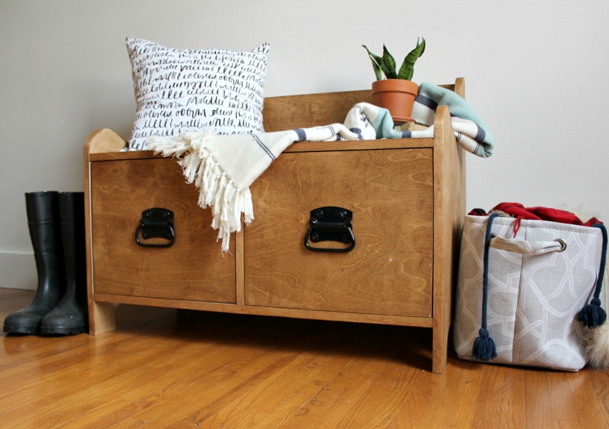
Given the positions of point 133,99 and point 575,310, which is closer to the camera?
point 575,310

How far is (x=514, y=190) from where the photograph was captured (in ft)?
4.76

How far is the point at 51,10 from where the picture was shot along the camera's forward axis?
2.08 m

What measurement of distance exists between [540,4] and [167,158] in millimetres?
1077

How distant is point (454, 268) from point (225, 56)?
869 mm

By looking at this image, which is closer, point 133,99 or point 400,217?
point 400,217

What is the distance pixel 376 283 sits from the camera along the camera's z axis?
1087 mm

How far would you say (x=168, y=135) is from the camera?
1.40 m

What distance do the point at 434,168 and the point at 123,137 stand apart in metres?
1.31

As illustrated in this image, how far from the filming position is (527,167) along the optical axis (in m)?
1.44

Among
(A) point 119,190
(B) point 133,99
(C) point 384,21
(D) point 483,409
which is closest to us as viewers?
(D) point 483,409

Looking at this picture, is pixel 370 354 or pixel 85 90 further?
pixel 85 90

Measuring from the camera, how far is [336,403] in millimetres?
887

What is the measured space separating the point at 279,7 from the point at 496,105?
0.77 m

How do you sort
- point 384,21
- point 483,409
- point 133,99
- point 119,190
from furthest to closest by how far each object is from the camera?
point 133,99
point 384,21
point 119,190
point 483,409

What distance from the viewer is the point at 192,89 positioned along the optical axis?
143cm

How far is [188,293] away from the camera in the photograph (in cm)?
125

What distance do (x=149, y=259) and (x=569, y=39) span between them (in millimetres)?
1242

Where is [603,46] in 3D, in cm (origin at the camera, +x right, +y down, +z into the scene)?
(78, -44, 135)

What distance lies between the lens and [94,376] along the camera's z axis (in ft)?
3.40

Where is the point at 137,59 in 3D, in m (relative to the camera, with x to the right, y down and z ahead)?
(-0.49, -0.46, 1.53)

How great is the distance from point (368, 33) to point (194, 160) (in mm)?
751

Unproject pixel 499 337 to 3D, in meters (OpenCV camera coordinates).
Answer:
(0.40, 0.25, 1.06)
